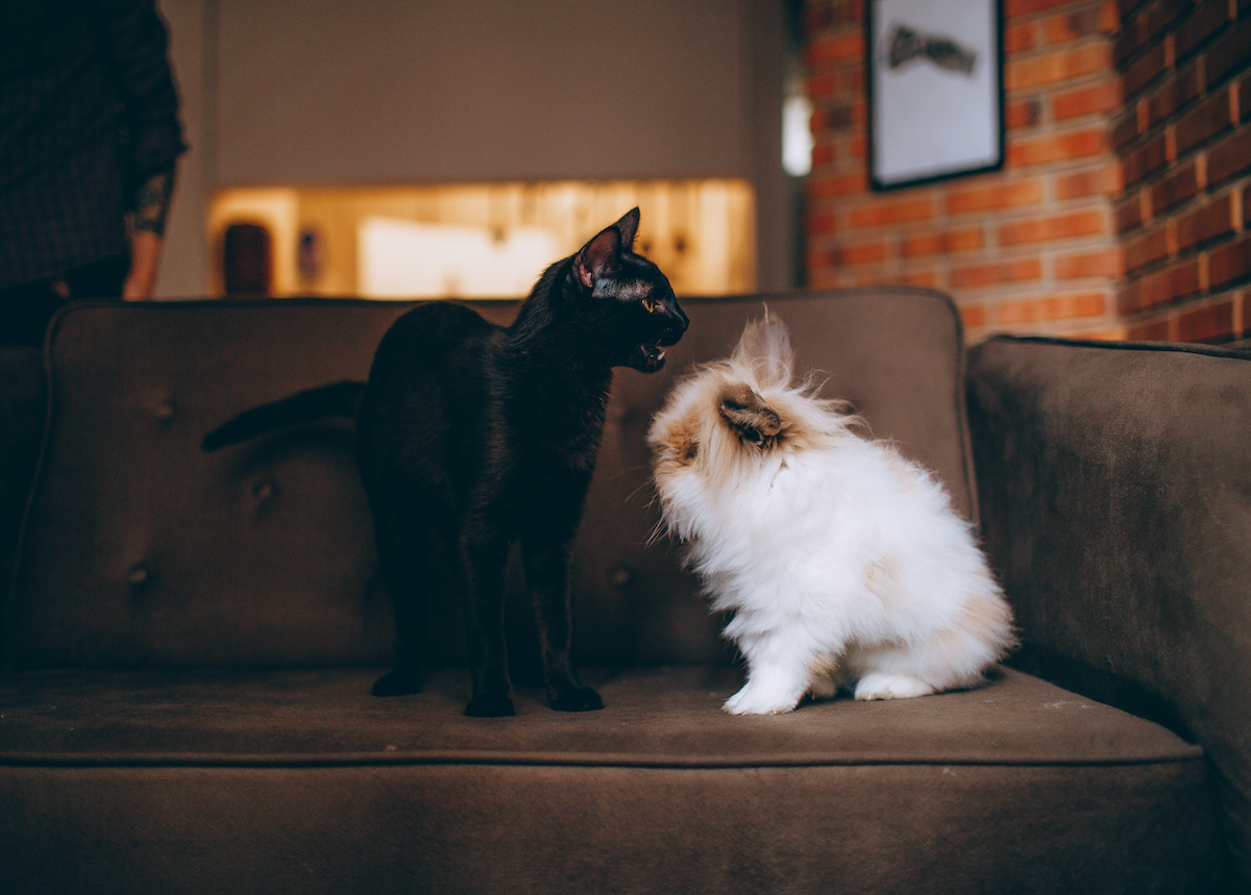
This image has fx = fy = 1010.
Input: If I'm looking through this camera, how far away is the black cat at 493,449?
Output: approximately 62.9 centimetres
